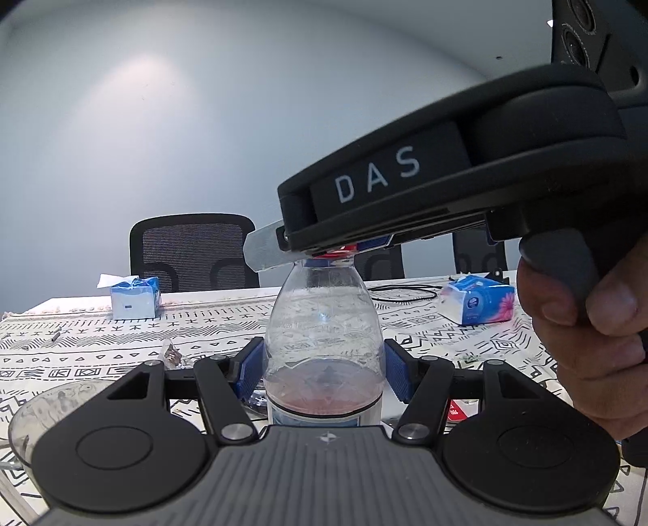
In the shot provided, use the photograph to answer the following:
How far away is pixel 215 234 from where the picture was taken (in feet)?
3.295

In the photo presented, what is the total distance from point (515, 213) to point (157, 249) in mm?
1048

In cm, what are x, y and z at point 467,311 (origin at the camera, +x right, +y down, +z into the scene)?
(26.9, 7.2, 52.7)

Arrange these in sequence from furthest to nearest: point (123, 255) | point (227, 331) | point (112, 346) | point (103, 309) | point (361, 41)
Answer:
point (361, 41) > point (123, 255) > point (103, 309) > point (227, 331) > point (112, 346)

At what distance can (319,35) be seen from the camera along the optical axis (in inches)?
68.73

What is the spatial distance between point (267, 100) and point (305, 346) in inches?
76.11

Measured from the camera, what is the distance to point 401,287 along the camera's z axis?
3.080 feet

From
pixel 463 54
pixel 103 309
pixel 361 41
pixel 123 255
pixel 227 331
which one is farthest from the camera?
pixel 463 54

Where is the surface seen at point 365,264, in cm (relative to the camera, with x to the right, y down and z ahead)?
(17.6, -4.1, 132.3)

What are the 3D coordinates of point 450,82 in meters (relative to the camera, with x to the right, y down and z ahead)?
(1.192, -1.829, 2.282)

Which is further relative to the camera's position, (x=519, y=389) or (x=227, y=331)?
(x=227, y=331)

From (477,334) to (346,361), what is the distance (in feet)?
1.492

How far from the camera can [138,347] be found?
40.0 cm

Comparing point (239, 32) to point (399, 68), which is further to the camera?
point (399, 68)

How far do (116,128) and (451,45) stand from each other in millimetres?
2994

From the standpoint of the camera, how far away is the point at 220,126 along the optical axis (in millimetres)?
1554

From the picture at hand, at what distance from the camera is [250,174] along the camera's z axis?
1.661 metres

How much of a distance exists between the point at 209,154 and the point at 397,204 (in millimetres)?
1769

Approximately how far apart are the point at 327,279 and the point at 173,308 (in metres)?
0.648

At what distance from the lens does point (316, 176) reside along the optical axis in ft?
0.226

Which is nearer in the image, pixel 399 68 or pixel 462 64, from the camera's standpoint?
pixel 399 68

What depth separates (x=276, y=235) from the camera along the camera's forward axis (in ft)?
0.396

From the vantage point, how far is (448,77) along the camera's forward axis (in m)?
2.278
